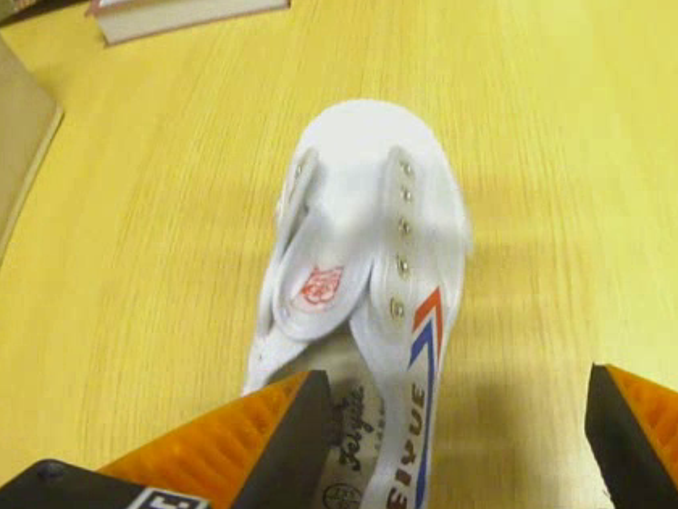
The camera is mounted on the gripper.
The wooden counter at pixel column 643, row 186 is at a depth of 24.5 cm.
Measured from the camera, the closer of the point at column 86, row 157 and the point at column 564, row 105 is the point at column 564, row 105.
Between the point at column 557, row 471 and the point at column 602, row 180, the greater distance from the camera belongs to the point at column 602, row 180.
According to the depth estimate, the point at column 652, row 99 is 26.6 cm from the camera.
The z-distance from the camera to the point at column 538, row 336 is 23.2 cm.
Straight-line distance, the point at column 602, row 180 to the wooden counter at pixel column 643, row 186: 2.3 cm.
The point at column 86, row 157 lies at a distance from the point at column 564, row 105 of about 32.3 cm.
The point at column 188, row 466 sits 10.6 cm from the camera.
